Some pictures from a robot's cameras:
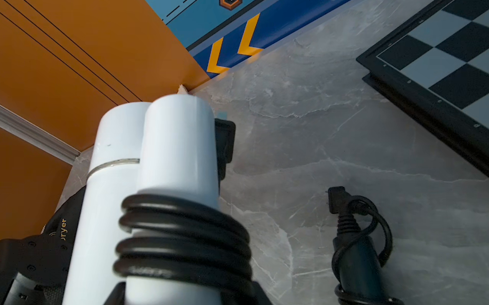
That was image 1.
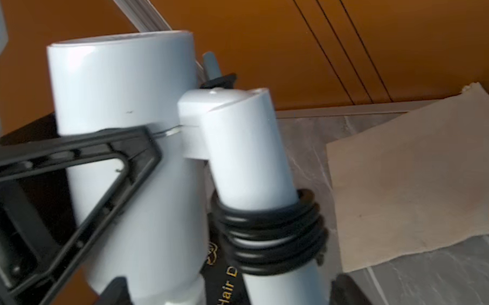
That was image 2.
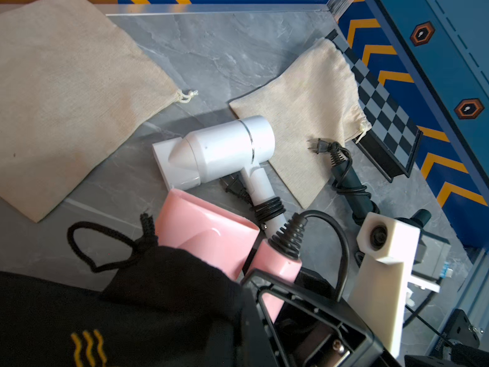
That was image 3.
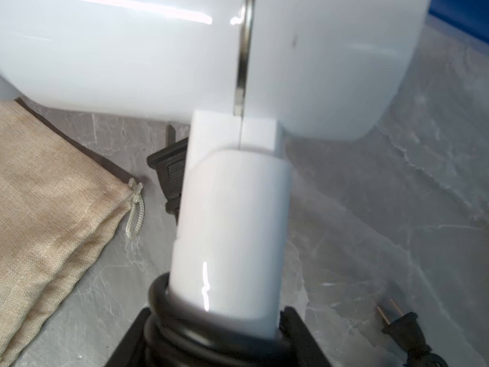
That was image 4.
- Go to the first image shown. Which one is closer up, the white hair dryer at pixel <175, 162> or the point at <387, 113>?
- The white hair dryer at pixel <175, 162>
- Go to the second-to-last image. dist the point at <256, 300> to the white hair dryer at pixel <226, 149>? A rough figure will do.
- 7 inches
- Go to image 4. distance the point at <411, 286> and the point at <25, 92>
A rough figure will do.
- 12 inches
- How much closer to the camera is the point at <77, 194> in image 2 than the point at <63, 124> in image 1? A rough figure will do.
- 23 inches
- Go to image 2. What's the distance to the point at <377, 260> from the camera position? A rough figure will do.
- 19 inches
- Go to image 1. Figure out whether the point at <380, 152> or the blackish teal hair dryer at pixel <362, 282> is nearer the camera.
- The blackish teal hair dryer at pixel <362, 282>
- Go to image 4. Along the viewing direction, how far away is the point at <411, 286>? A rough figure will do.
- 10 inches
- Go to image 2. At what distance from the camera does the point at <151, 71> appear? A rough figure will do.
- 6 inches
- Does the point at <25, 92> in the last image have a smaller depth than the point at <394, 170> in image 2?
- Yes
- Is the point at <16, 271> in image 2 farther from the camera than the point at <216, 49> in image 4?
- Yes
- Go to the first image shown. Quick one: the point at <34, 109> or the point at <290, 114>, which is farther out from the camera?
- The point at <34, 109>
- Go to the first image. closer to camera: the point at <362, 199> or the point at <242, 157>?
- The point at <362, 199>
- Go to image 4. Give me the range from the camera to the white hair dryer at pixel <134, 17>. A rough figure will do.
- 2 inches
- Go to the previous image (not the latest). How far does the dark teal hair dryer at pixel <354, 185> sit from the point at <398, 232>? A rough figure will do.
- 9 inches
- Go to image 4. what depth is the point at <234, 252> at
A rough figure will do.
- 3 inches
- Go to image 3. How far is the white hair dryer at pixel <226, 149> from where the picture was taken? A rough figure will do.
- 10 inches
